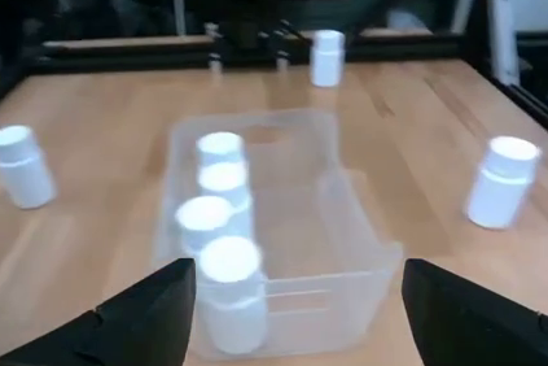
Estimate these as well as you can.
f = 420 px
**Does the bottle at (504, 177) surpass 8.4 centimeters in width? Return a boolean.**
false

**Tell me how long the bottle at (504, 177) is, end to end. In cm, please. Roughly is fine.**
approximately 8 centimeters

